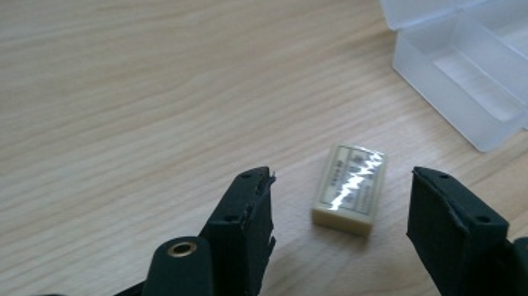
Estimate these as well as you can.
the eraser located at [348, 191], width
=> 0.8 inches
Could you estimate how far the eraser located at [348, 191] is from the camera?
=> 4.6 inches
